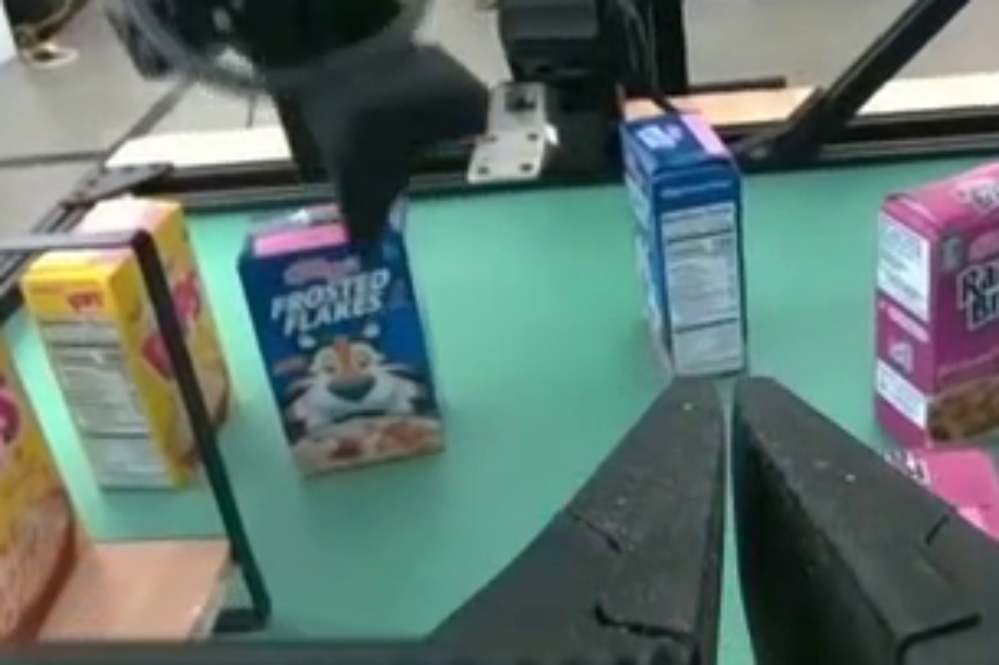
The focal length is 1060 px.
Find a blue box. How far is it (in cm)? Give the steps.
Position in the image: (679, 165)
Opposite edges: (636, 250), (741, 240)
Size in pixels = √((741 - 636)² + (250 - 240)²) = 105 px
Real size ≈ 5.2 cm
Depth = focal length · real size / size in pixels = 1060 · 5.2 / 105 = 52.5 cm
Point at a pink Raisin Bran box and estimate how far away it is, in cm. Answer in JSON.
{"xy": [971, 280], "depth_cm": 44.2}
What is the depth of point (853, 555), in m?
0.067
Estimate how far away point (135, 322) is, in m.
0.471
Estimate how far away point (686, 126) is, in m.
0.527
